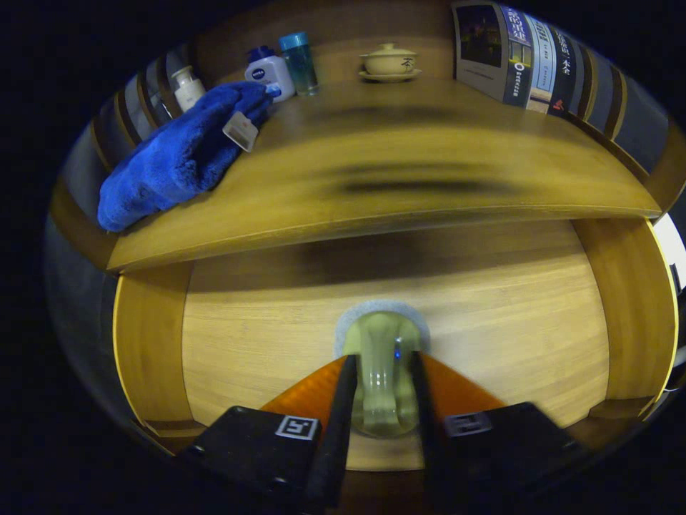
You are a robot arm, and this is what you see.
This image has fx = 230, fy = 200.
* **pixel (311, 320) z distance from camera (meters):** 0.21
* **further back: pixel (524, 273) or the countertop located at (376, 179):** pixel (524, 273)
* **3D dist the countertop located at (376, 179) to the drawer located at (491, 315) (meters):** 0.17
* **pixel (330, 174) depth (from camera) (meters):** 0.13
* **depth difference (pixel (537, 255) farther than pixel (545, 134)) (meters):** 0.07
* **the drawer located at (491, 315) distance from viewpoint (meters):** 0.18
* **range to pixel (310, 420) (meters):** 0.06
